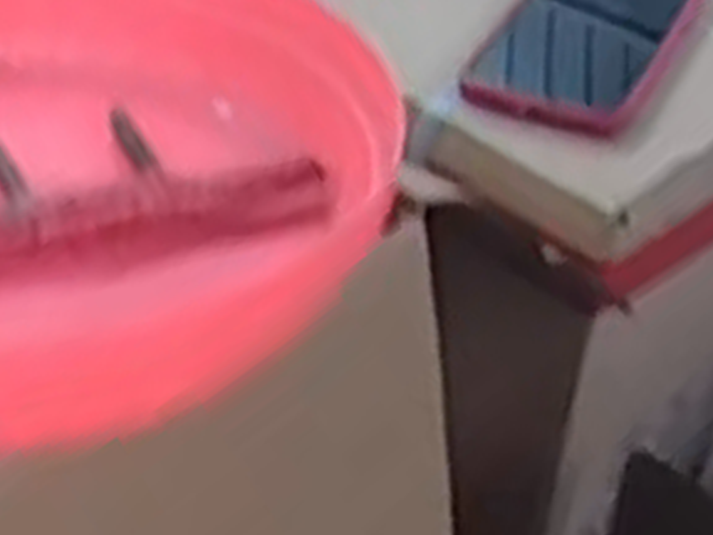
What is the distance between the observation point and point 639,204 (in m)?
0.739

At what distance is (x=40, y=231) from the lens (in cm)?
48.3

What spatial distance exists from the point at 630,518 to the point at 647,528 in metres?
0.011

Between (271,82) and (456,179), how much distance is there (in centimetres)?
24.1

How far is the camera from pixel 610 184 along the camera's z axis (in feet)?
2.406

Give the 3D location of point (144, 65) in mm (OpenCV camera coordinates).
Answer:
(-70, -67, 561)

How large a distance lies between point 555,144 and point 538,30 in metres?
0.177

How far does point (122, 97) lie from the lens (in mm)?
560

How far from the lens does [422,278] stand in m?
0.525

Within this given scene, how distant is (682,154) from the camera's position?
761 mm

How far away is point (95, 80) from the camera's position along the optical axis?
0.564 m

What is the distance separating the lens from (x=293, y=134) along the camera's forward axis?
1.728 feet

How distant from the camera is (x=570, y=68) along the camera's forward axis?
0.895 m

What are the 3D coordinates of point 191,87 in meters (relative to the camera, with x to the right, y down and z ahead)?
(-0.054, -0.059, 0.552)

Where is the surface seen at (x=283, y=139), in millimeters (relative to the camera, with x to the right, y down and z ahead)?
(-23, -40, 529)
